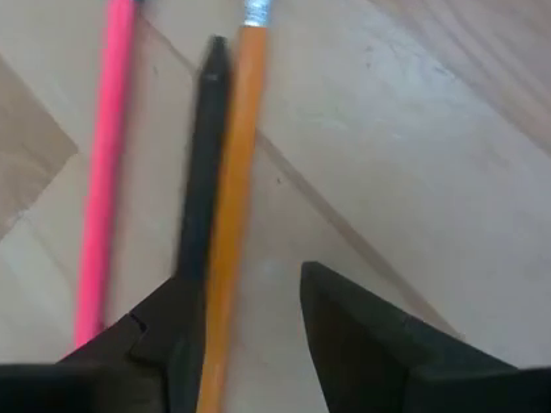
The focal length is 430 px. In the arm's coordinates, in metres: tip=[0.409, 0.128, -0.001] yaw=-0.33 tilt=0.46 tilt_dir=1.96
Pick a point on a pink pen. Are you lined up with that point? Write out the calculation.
Pink pen: pixel (105, 162)
Going straight down, the gripper lands at: (263, 269)
Offset right in the picture ≈ -0.049 m
Offset up in the picture ≈ 0.031 m
Picture right, in the arm's axes = (cos(yaw), sin(yaw)) = (cos(-0.33), sin(-0.33)) = (0.946, -0.324)
Picture up, in the arm's axes = (-sin(yaw), cos(yaw)) = (0.324, 0.946)
Move = offset right · picture right + offset up · picture up = -0.049 · (0.946, -0.324) + 0.031 · (0.324, 0.946) = (-0.036, 0.045) m
Goal = tip + move = (0.409, 0.128) + (-0.036, 0.045) = (0.373, 0.173) m
Distance to move = √((-0.036)² + 0.045²) = 0.058 m
Lined up (within 0.02 m)? 0.058 ≥ 0.02, so no
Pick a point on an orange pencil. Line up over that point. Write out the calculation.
Orange pencil: pixel (238, 188)
Going straight down, the gripper lands at: (263, 269)
Offset right in the picture ≈ -0.007 m
Offset up in the picture ≈ 0.022 m
Picture right, in the arm's axes = (cos(yaw), sin(yaw)) = (cos(-0.33), sin(-0.33)) = (0.946, -0.324)
Picture up, in the arm's axes = (-sin(yaw), cos(yaw)) = (0.324, 0.946)
Move = offset right · picture right + offset up · picture up = -0.007 · (0.946, -0.324) + 0.022 · (0.324, 0.946) = (0.001, 0.023) m
Goal = tip + move = (0.409, 0.128) + (0.001, 0.023) = (0.410, 0.151) m
Distance to move = √(0.001² + 0.023²) = 0.023 m
Lined up before the move (within 0.02 m)? 0.023 ≥ 0.02, so no
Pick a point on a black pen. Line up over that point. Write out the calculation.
Black pen: pixel (209, 150)
Going straight down, the gripper lands at: (263, 269)
Offset right in the picture ≈ -0.015 m
Offset up in the picture ≈ 0.033 m
Picture right, in the arm's axes = (cos(yaw), sin(yaw)) = (cos(-0.33), sin(-0.33)) = (0.946, -0.324)
Picture up, in the arm's axes = (-sin(yaw), cos(yaw)) = (0.324, 0.946)
Move = offset right · picture right + offset up · picture up = -0.015 · (0.946, -0.324) + 0.033 · (0.324, 0.946) = (-0.003, 0.036) m
Goal = tip + move = (0.409, 0.128) + (-0.003, 0.036) = (0.406, 0.164) m
Distance to move = √((-0.003)² + 0.036²) = 0.036 m
Lined up before the move (within 0.02 m)? 0.036 ≥ 0.02, so no
